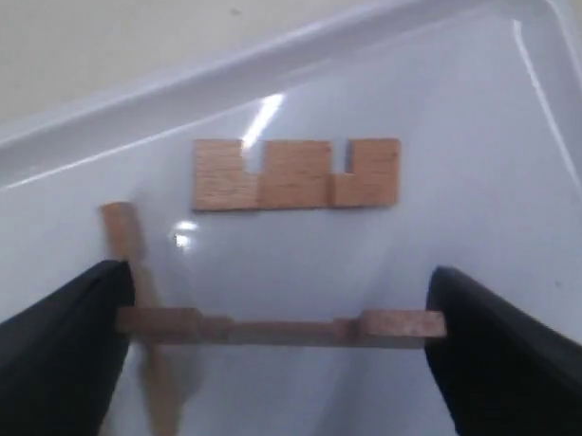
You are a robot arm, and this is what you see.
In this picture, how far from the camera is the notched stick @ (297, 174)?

169 mm.

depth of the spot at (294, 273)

172 mm.

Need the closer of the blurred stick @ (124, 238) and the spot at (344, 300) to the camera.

The blurred stick @ (124, 238).

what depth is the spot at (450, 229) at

177 mm.

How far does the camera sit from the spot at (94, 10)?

166 mm.

